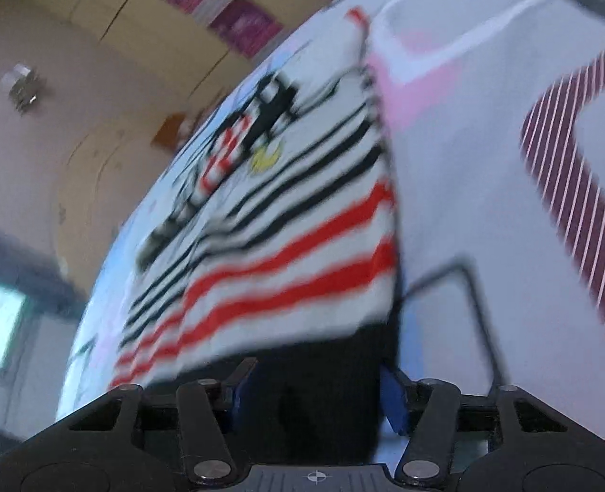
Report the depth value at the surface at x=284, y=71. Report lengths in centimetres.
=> 53.5 cm.
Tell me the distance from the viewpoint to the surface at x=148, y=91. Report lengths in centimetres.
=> 245.2 cm.
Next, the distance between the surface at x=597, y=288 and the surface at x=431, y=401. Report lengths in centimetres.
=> 8.8 cm.
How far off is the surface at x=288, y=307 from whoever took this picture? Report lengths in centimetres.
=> 22.6 cm.
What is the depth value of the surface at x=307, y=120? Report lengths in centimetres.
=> 36.2 cm.
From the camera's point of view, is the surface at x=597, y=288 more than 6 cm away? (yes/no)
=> Yes.
